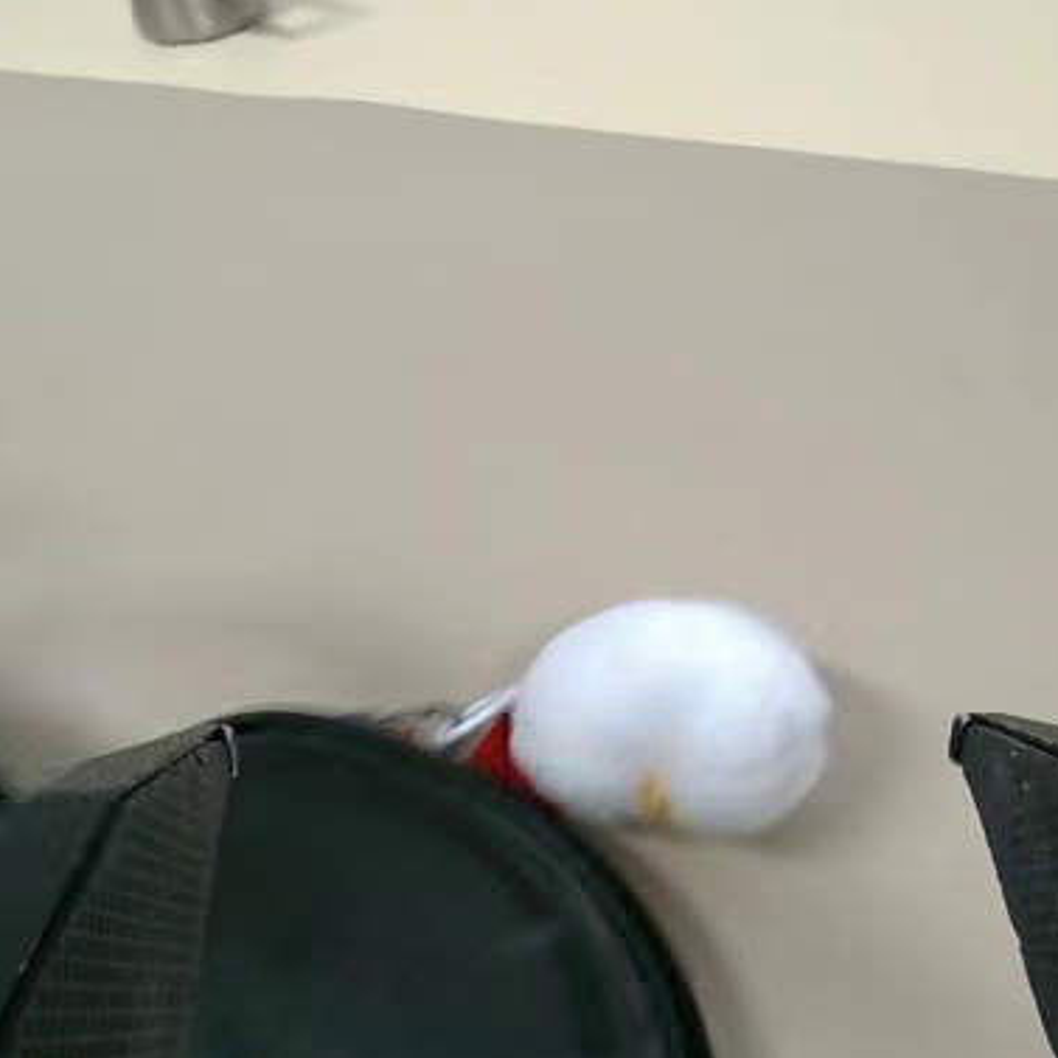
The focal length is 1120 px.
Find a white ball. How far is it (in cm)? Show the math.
Location: (663, 711)
Edge pixels: (518, 696), (825, 730)
Apparent size = sqrt((825 - 518)^2 + (730 - 696)^2) = 309 px
Real size ≈ 6.5 cm
Distance from the camera = focal length * real size / apparent size = 1120 * 6.5 / 309 = 23.6 cm
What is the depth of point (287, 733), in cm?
25.6
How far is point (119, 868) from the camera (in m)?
0.07
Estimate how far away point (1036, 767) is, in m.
0.09
